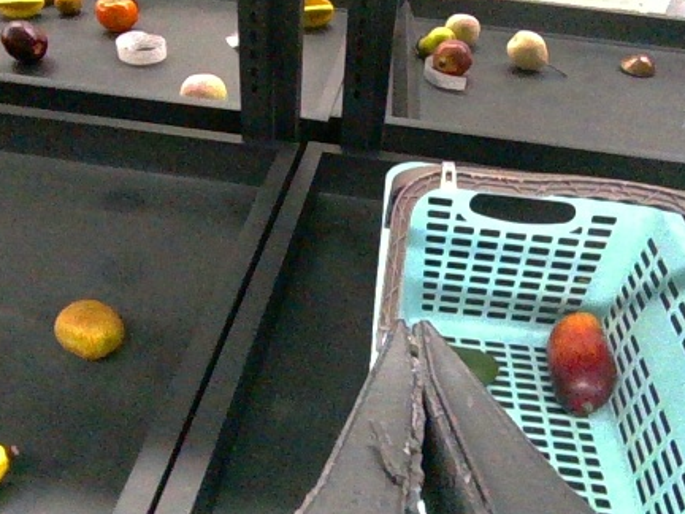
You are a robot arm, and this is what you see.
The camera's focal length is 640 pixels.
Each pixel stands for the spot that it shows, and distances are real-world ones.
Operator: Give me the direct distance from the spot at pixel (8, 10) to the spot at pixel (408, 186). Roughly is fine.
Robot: Roughly 135 cm in a straight line.
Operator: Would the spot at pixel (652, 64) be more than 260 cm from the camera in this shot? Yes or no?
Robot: no
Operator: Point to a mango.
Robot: (579, 362)
